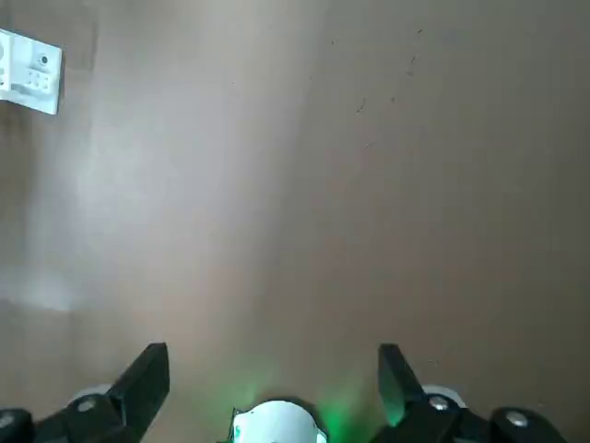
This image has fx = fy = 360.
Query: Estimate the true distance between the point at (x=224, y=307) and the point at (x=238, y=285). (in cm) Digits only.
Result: 5.2
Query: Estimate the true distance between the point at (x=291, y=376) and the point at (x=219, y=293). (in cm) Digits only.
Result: 21.1
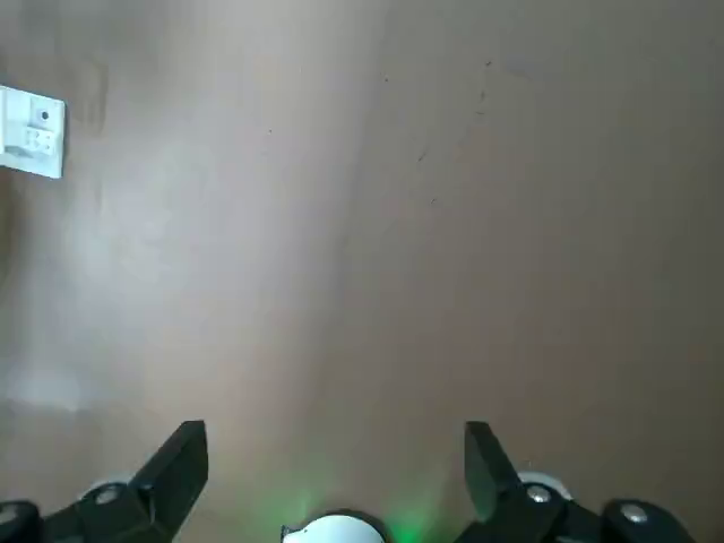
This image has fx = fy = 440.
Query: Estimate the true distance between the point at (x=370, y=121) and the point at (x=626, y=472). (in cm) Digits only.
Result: 62.1
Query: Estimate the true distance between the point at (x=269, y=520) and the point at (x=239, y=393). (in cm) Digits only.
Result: 22.9
